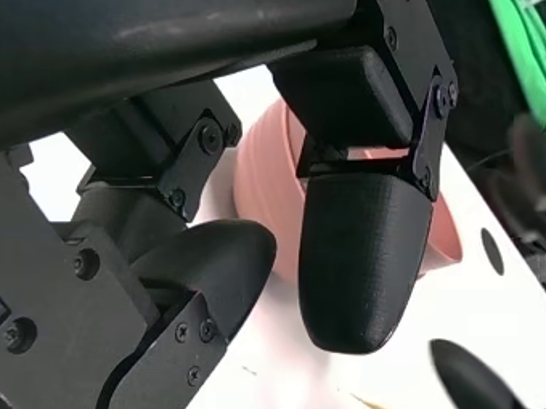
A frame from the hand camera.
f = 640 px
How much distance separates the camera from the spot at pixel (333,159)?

5.8 in

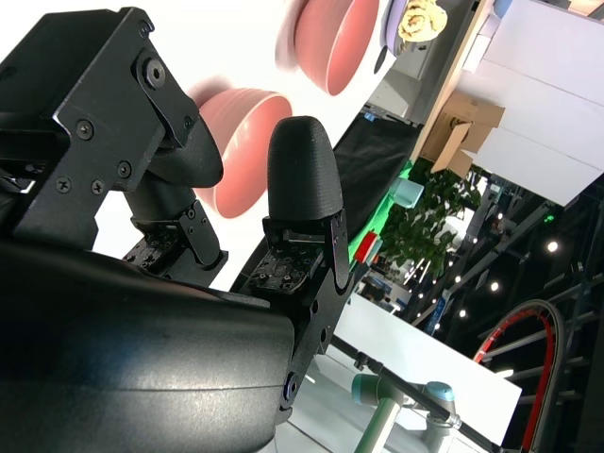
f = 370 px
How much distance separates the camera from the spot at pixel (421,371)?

80.6 in

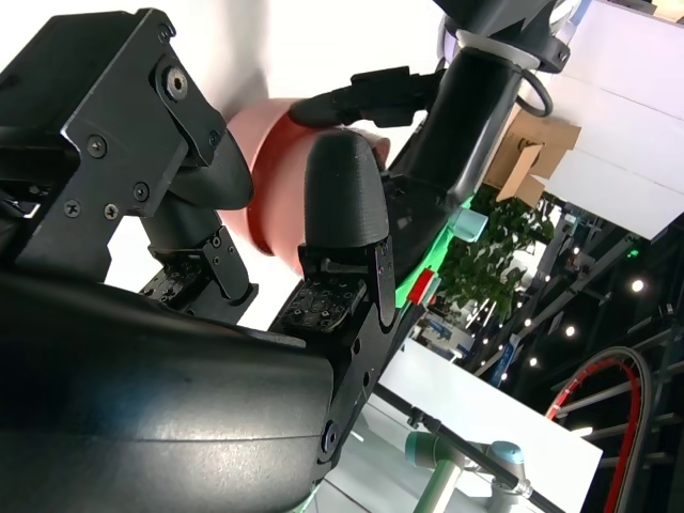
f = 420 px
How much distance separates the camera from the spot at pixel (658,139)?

76.0 in

